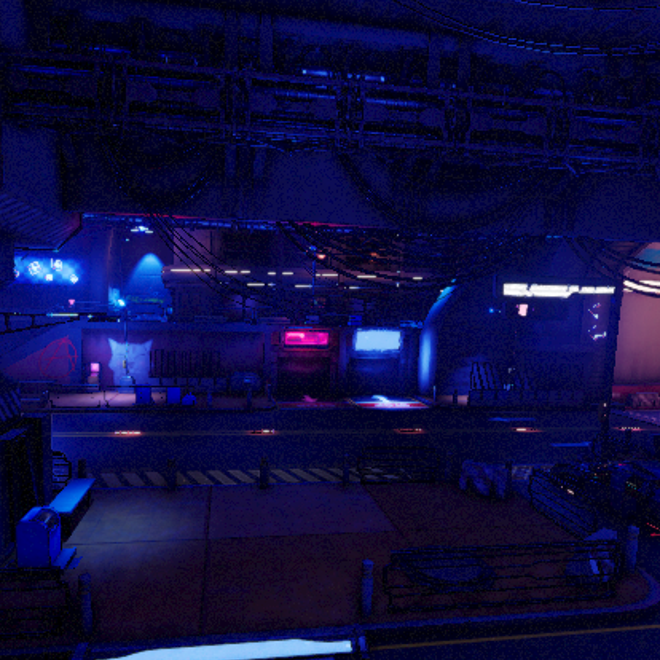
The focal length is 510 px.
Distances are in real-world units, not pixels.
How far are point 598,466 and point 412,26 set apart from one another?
1331 cm

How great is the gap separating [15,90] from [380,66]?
9084mm

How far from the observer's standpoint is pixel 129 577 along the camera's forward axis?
1019 centimetres

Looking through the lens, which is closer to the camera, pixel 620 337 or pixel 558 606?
pixel 558 606

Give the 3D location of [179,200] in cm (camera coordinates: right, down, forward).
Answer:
(-408, -342, 1383)

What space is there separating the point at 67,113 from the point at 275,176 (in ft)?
19.7

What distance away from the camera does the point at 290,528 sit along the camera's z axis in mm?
13031

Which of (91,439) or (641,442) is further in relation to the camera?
(641,442)

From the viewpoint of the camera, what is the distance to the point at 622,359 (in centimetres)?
3633

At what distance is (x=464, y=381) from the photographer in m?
36.5

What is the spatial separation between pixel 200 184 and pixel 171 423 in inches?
595

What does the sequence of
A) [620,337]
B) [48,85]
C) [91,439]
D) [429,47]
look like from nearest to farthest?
[48,85]
[429,47]
[91,439]
[620,337]

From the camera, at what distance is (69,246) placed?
147 ft

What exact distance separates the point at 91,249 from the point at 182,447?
30.5 m

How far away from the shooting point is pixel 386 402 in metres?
33.7

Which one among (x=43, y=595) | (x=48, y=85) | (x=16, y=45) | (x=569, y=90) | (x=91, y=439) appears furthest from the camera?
(x=91, y=439)

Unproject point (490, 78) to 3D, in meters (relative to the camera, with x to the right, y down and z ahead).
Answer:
(4.48, -7.02, 15.41)

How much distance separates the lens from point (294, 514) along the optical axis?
13992mm

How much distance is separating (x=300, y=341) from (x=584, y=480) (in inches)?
886

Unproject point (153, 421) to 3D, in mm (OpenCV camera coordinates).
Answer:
(-9152, 4820, 25605)

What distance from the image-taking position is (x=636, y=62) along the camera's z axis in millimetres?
14699

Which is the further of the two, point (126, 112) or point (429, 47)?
point (429, 47)

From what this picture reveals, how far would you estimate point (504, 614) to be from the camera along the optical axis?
378 inches
